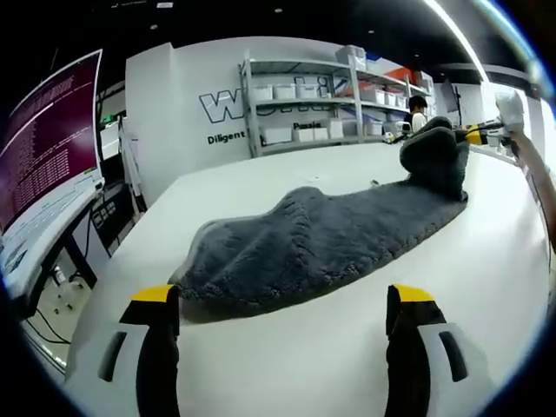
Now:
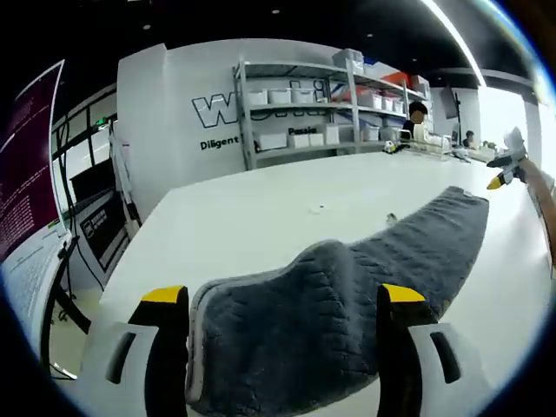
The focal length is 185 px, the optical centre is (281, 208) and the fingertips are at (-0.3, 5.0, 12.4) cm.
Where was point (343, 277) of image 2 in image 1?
[316, 211]
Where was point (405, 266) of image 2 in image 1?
[377, 212]
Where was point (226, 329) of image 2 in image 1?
[218, 245]
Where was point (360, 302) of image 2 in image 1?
[328, 228]
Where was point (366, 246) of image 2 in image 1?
[343, 198]
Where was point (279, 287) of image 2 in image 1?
[266, 221]
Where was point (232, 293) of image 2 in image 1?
[228, 226]
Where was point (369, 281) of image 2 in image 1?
[340, 217]
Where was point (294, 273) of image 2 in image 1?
[278, 209]
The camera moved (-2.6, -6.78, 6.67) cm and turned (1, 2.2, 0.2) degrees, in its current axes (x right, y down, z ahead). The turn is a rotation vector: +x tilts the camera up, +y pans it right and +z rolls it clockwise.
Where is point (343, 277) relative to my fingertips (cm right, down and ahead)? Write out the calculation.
Match in image 1: (316, 211)
Lens distortion: too large to triangulate
Estimated depth ~ 17.2 cm
Right of the camera ~ 6.3 cm
Down from the camera ~ 7.1 cm
From the fingertips = (right, down, depth) - fingertips = (6.3, 7.1, 17.2) - (-0.3, 5.0, 12.4) = (6.6, 2.1, 4.8) cm
Would closing now pinch that exact spot? no
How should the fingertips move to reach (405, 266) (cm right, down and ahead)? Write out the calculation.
Match in image 1: (377, 212)
Lens distortion: too large to triangulate
Estimated depth ~ 19.7 cm
Right of the camera ~ 16.5 cm
Down from the camera ~ 7.8 cm
From the fingertips = (right, down, depth) - fingertips = (16.5, 7.8, 19.7) - (-0.3, 5.0, 12.4) = (16.8, 2.8, 7.3) cm
Would closing now pinch that exact spot? no
